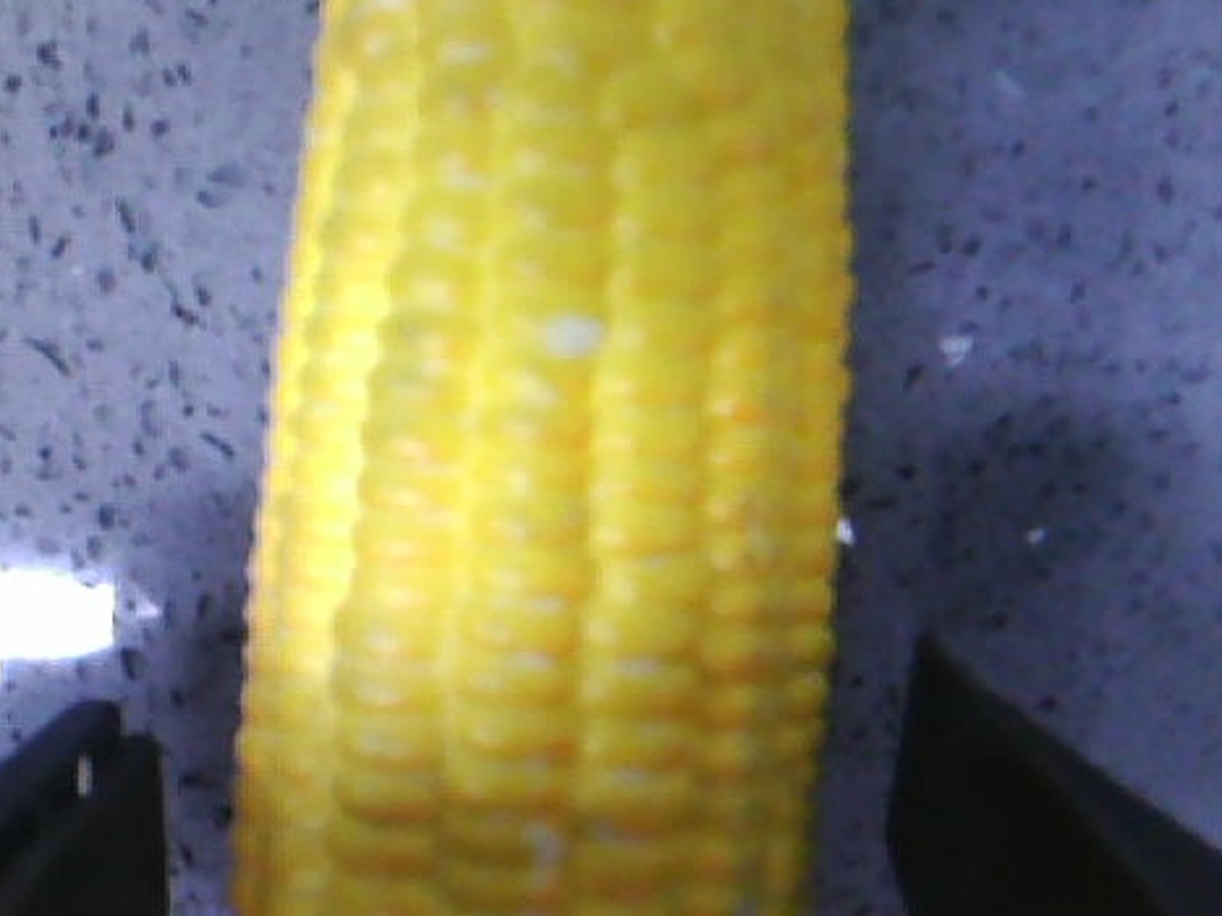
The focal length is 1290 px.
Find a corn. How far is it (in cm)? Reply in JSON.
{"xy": [548, 535], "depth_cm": 8.6}
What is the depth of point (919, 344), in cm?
13.5
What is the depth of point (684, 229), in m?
0.09
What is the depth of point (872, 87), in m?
0.13
